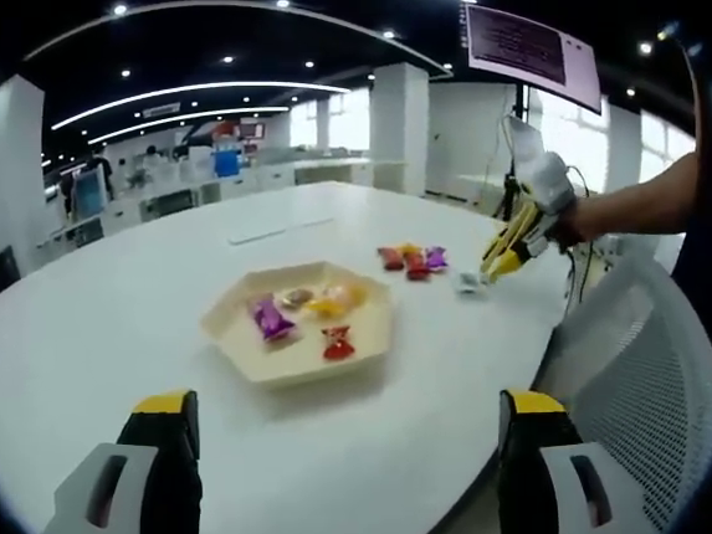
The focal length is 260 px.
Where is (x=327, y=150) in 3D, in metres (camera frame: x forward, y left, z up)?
(4.473, 0.508, 2.133)

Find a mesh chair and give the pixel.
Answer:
(644, 388)

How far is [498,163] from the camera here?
12.779ft

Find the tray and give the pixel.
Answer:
[295,365]

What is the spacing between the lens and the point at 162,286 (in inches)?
14.49

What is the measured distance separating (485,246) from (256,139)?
542.9cm

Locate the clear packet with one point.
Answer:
(470, 285)

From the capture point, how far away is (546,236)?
297mm

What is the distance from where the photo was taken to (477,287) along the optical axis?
14.71 inches

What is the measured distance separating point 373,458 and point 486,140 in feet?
16.656

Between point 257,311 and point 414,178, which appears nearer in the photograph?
point 257,311

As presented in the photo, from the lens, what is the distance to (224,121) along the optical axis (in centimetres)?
531.2

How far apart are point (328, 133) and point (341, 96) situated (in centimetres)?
100.3

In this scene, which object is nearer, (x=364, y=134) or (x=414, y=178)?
(x=414, y=178)

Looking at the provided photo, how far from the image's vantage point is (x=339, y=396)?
0.208 meters

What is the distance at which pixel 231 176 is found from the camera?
2150mm

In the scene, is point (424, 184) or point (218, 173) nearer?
point (218, 173)

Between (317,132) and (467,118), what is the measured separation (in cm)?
344.6

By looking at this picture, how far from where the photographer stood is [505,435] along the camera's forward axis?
73mm

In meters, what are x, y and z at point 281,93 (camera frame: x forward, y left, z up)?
(5.339, 1.806, 4.361)
